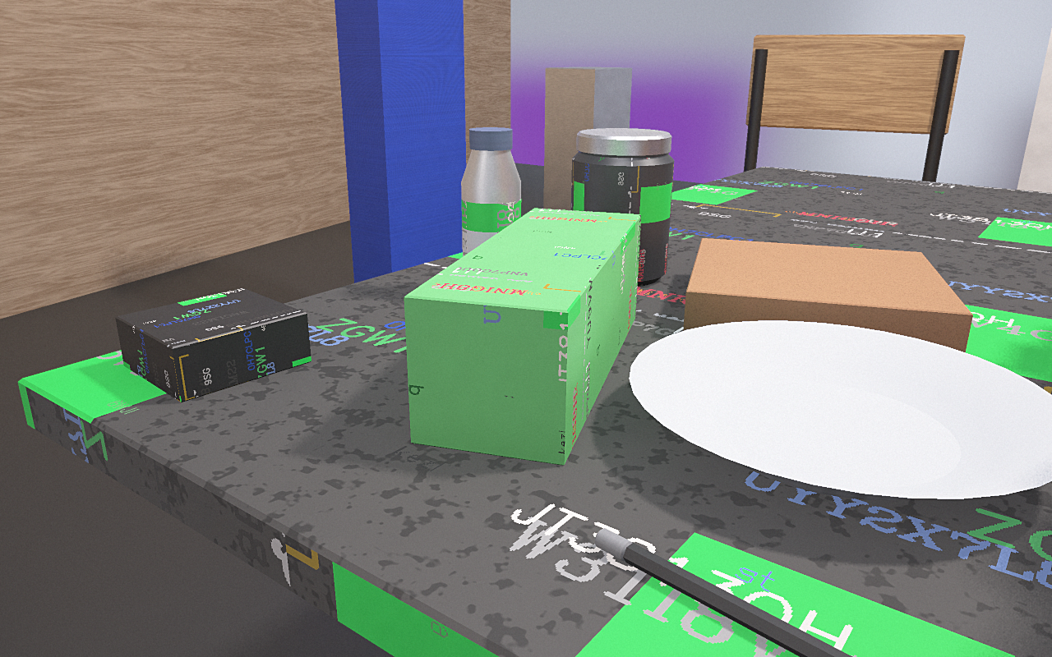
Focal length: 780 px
How far is the box at x=824, y=289 from where the picture was taken? Somewhere near 0.491m.
Could you figure out which of the spot at x=714, y=352 and the spot at x=670, y=409 is farther away? The spot at x=714, y=352, by depth.
Need depth of the plate at x=850, y=410 from the camera. About 0.387m from the camera.
What depth does the camera see the jar at x=628, y=186 at? Roughly 0.568m from the viewpoint.
